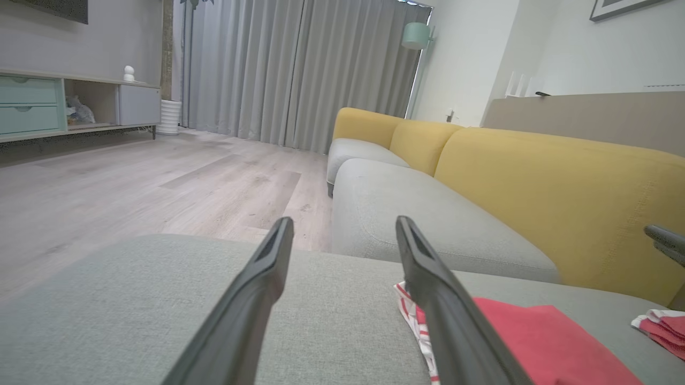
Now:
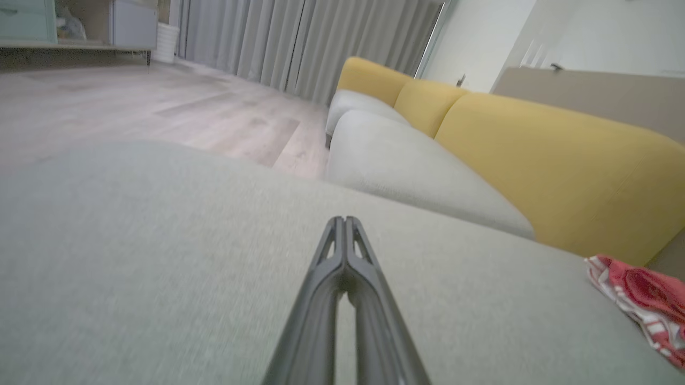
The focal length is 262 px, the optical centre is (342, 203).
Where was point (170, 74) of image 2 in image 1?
[175, 144]
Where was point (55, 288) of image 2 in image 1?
out of view
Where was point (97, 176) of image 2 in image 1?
[97, 296]
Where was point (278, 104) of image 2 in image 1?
[278, 159]
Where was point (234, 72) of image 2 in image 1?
[235, 135]
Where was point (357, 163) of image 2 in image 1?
[361, 221]
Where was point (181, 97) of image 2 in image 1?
[185, 166]
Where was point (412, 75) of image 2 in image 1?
[402, 116]
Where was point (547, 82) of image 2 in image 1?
[535, 109]
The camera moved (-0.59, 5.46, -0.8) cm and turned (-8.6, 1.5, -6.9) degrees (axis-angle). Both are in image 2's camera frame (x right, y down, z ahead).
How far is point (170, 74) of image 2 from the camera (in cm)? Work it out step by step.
Same point in image 1: (175, 144)
Lens distortion: small
Corrected for the turn = (175, 144) rotated by (8.6, -1.5, 6.9) degrees = (167, 78)
Disparity in y = 78 − 74 = 4 px, too small to triangulate
Depth by eye ≈ 229.2 cm
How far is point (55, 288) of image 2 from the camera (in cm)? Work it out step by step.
Same point in image 1: out of view, so can't triangulate
Depth by eye ≈ 15.3 cm
